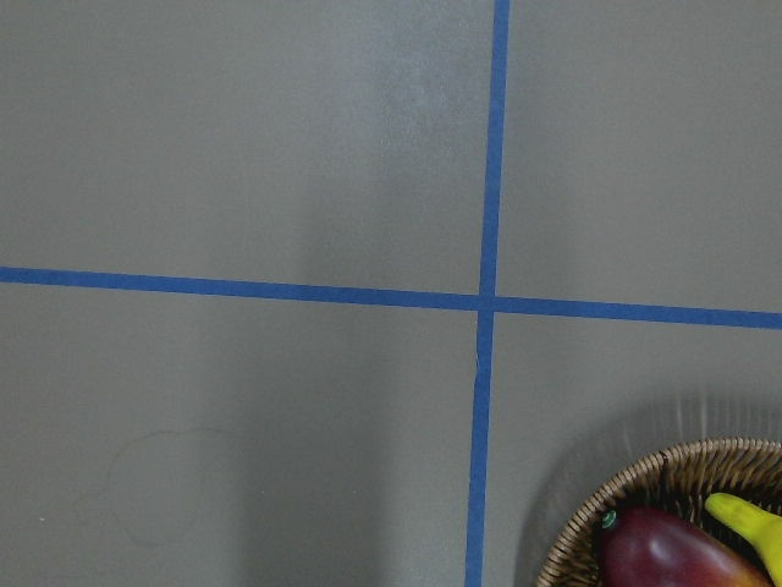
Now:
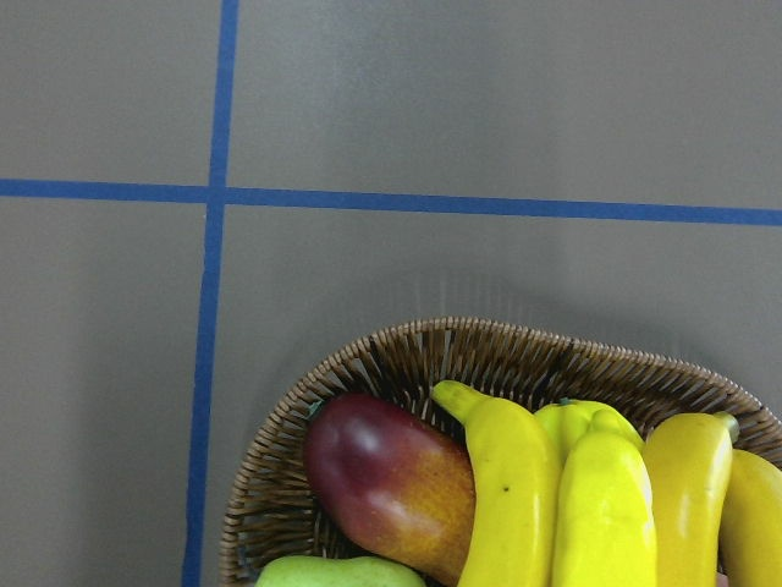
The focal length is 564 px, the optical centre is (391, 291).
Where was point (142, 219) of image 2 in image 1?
[422, 324]
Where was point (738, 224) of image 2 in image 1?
out of view
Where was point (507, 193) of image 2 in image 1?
out of view
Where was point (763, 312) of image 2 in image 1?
out of view
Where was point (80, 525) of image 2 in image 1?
out of view
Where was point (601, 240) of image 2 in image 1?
out of view
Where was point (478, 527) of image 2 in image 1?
out of view
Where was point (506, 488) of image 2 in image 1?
out of view
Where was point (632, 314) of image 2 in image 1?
out of view
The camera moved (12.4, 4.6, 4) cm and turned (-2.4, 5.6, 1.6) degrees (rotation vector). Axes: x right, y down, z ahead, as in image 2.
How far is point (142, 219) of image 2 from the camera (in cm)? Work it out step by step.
Same point in image 1: (422, 324)
Lens distortion: small
Without the rotation = (422, 324) rotated by (2.4, -5.6, -1.6) degrees = (367, 300)
Parallax in x = 367 − 142 = 225 px
Pixels from centre = 367 − 391 = -24 px
Depth = (focal length × move right − pixels from centre × move ahead) / parallax = (564 × 12.4 − (-24) × 4) / 225 = (6993.6 − (-96)) / 225 = 7089.6 / 225 = 31.5 cm
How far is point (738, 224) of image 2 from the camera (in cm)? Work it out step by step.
Same point in image 1: out of view, so can't triangulate
Depth by eye ≈ 34.4 cm
